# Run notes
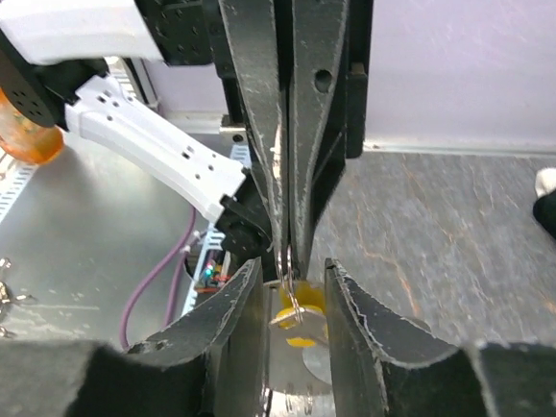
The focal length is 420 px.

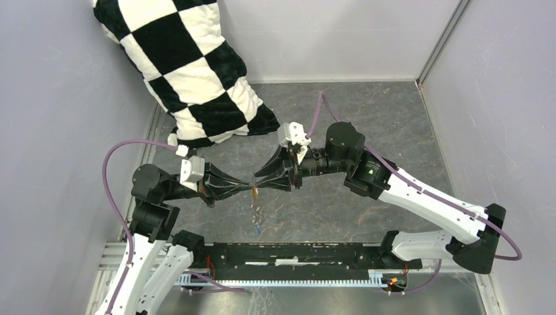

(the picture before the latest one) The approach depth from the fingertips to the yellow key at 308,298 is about 0.2 inches.
